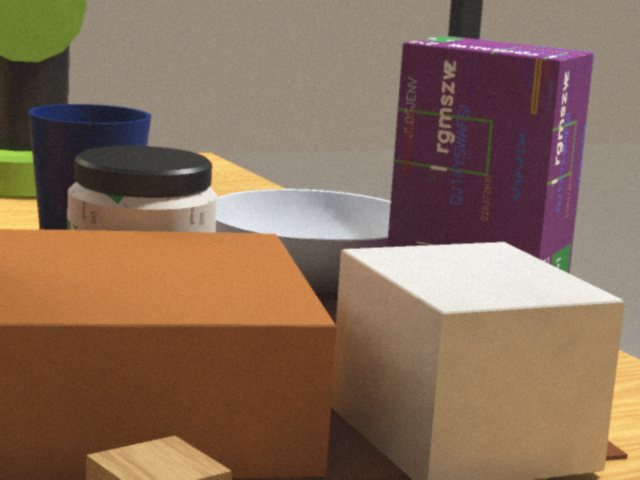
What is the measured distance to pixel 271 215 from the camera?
38.49 inches

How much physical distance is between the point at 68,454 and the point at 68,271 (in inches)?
3.92

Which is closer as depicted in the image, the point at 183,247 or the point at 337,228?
the point at 183,247

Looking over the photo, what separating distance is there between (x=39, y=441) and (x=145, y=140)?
1.011 feet

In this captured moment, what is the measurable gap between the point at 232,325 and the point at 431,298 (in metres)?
0.088

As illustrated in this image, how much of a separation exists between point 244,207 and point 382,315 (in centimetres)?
34.3

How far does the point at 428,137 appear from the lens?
31.52 inches

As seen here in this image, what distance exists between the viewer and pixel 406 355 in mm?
616

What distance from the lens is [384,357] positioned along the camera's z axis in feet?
2.090

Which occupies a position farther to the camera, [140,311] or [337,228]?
[337,228]

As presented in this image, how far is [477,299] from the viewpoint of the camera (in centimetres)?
60.6

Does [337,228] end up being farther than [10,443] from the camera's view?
Yes

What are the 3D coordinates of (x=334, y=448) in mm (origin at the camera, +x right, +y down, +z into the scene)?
(7, 97, 646)

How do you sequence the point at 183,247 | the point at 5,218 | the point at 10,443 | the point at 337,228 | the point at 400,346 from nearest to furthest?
the point at 10,443 < the point at 400,346 < the point at 183,247 < the point at 337,228 < the point at 5,218

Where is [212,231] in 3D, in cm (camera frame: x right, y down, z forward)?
(-6.0, -0.5, 77.3)

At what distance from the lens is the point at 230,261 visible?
2.251ft

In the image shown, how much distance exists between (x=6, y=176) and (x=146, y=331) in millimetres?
561

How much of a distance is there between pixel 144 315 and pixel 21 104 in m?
0.569

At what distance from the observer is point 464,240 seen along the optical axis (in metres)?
0.802

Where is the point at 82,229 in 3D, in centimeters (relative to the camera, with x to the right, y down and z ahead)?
(-12.9, -0.6, 75.1)

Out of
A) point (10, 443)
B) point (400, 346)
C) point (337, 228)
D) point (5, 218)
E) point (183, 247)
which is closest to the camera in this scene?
point (10, 443)

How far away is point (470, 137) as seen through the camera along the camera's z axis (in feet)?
2.587

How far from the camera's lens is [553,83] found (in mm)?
760
